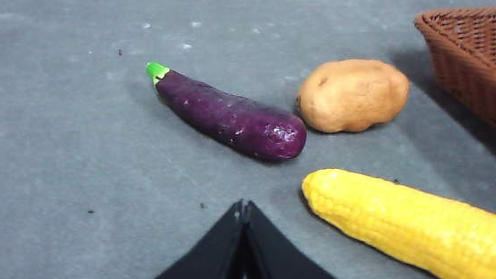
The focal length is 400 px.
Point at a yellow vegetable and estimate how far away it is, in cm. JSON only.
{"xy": [464, 243], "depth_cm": 21.0}
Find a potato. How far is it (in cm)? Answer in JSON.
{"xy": [348, 94], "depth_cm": 32.0}
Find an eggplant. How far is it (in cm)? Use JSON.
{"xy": [267, 132], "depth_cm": 28.9}
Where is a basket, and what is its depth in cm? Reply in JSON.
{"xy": [476, 32], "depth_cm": 43.4}
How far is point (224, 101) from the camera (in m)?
0.318
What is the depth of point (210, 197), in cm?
27.9
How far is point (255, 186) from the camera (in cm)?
29.0
